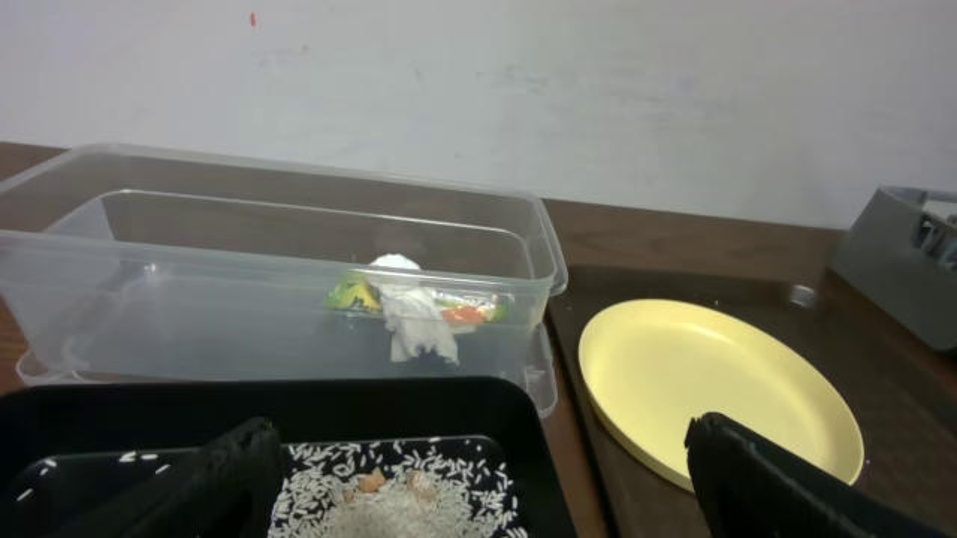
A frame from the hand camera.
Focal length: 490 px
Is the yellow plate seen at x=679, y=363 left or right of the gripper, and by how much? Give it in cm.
15.0 cm right

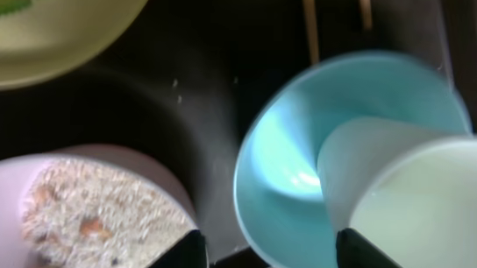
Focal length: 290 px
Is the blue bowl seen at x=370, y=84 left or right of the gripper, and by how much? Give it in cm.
5.6 cm right

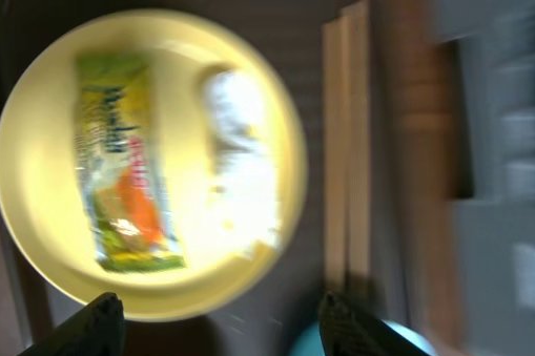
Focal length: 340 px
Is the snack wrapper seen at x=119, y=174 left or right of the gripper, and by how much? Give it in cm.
5.9 cm left

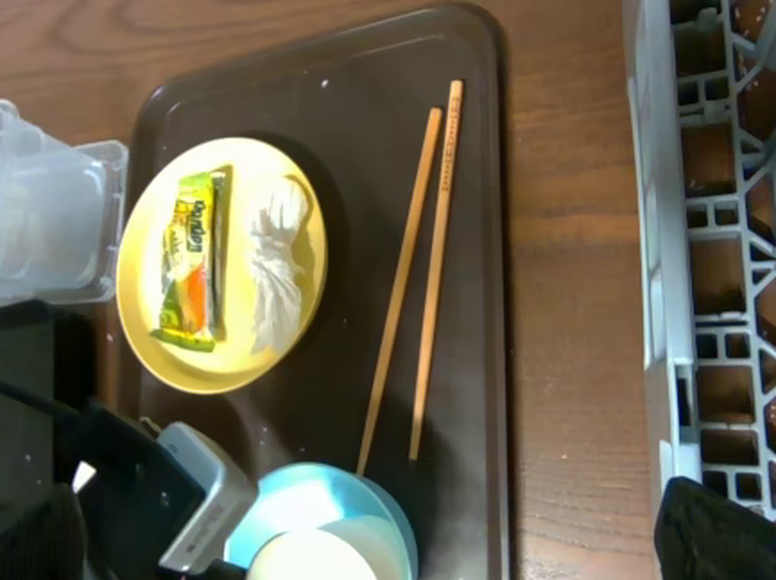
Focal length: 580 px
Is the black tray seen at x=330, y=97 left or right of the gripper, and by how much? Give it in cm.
2.2 cm left

